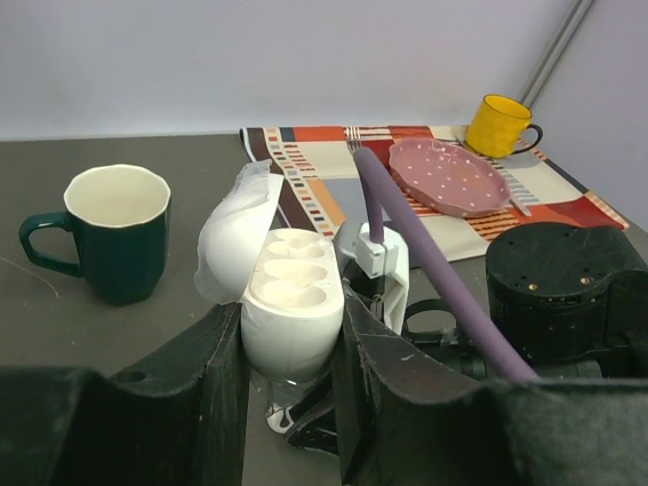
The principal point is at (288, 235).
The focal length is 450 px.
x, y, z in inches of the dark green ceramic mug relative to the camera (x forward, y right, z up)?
(15.6, -5.9, 1.0)

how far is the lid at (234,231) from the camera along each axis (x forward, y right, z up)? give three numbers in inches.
(3.9, -0.5, 0.0)

